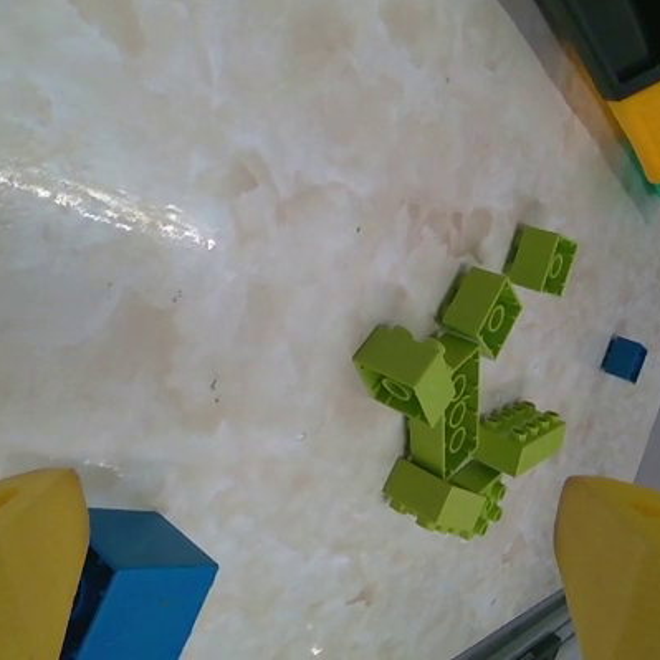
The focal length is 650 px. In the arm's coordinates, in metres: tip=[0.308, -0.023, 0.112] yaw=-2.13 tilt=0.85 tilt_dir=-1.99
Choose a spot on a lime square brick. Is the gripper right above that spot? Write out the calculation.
Lime square brick: at (406, 374)
Going straight down, the gripper lands at: (12, 315)
Gap right in the picture ≈ 0.131 m
Gap up in the picture ≈ -0.061 m
Picture right, in the arm's axes = (cos(yaw), sin(yaw)) = (cos(-2.13), sin(-2.13)) = (-0.531, -0.848)
Picture up, in the arm's axes = (-sin(yaw), cos(yaw)) = (0.848, -0.531)
Move = gap right × picture right + gap up × picture up = 0.131 × (-0.531, -0.848) + (-0.061) × (0.848, -0.531) = (-0.121, -0.079) m
Target = tip + move = (0.308, -0.023) + (-0.121, -0.079) = (0.187, -0.102) m
Distance to move = √((-0.121)² + (-0.079)²) = 0.145 m
Lined up (within 0.02 m)? 0.145 ≥ 0.02, so no
